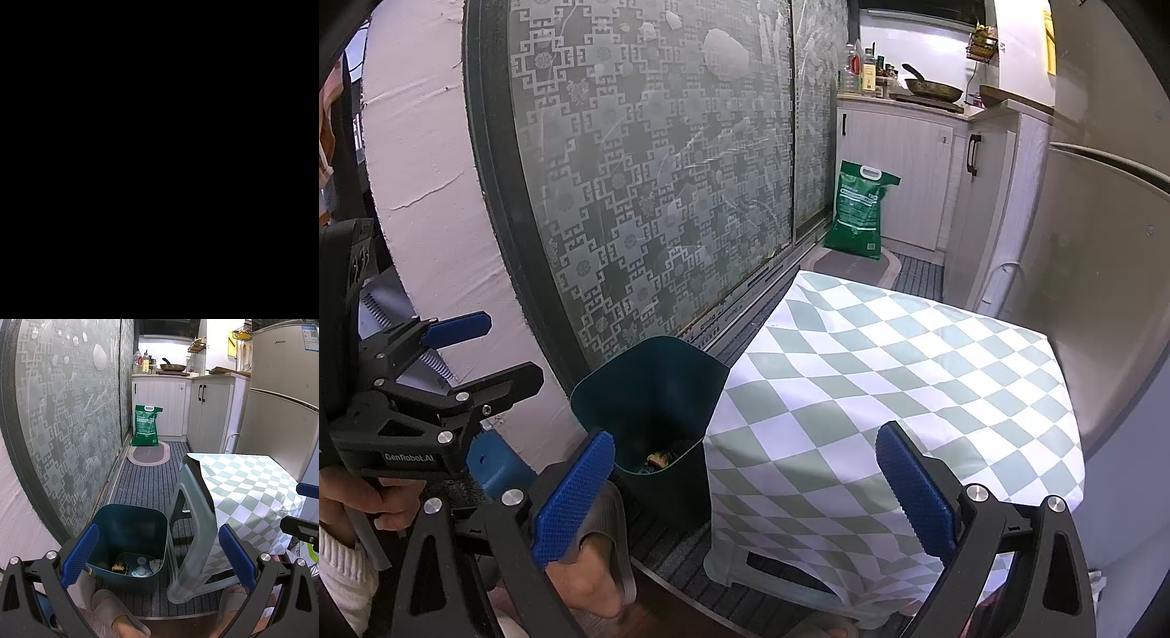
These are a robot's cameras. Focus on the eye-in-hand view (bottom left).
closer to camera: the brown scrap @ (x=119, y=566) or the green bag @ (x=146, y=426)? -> brown scrap
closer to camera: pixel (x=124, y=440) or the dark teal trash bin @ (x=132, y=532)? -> dark teal trash bin @ (x=132, y=532)
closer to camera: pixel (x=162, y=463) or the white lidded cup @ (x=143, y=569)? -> white lidded cup @ (x=143, y=569)
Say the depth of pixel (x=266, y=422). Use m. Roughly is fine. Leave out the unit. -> 0.43
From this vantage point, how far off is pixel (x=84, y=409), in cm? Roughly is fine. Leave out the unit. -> 47
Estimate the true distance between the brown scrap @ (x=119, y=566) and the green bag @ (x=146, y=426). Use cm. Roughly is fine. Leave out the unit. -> 125
